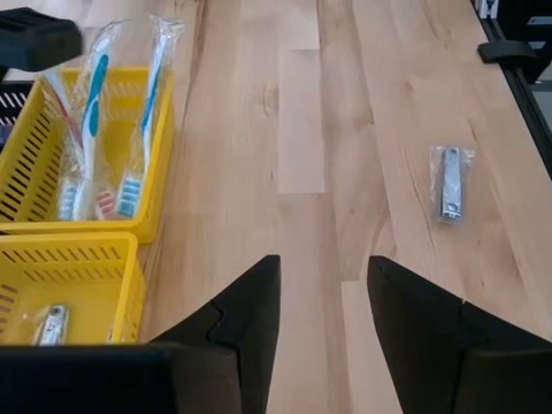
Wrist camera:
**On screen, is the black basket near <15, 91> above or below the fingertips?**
In the 2D image, the black basket near <15, 91> is above the fingertips.

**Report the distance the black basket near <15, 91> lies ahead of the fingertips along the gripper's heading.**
Ignoring sideways offset, the black basket near <15, 91> is ahead of the fingertips along the gripper's axis by 9.1 inches.

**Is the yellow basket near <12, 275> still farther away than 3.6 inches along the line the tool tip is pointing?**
Yes.

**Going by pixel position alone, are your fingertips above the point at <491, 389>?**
Yes.

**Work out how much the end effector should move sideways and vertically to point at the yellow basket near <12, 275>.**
The in-plane displacement between the gripper axis and the yellow basket near <12, 275> amounts to 8.1 inches left and 2.9 inches down.

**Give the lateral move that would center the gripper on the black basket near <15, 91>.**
Centering the tool tip on the black basket near <15, 91> calls for a sideways translation of 9.7 inches left.

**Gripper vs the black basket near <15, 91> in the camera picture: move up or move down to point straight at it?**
For the jaws to point directly at the black basket near <15, 91>, the camera frame direction is up.

